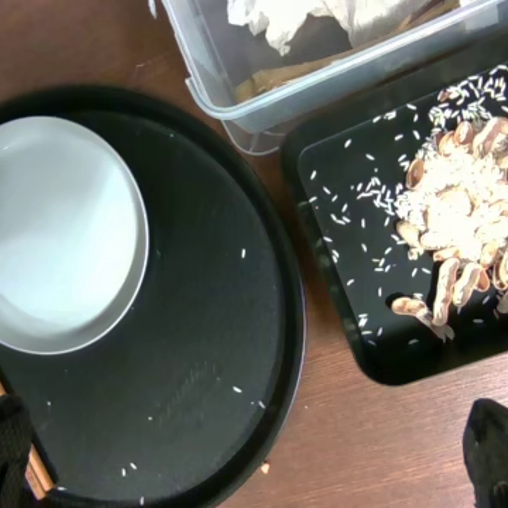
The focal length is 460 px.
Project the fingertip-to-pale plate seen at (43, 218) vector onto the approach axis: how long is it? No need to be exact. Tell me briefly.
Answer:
Approx. 28 centimetres.
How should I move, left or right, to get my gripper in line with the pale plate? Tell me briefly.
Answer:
Left.
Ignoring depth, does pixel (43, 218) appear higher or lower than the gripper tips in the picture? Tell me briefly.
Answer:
Pixel (43, 218) is higher in the picture.
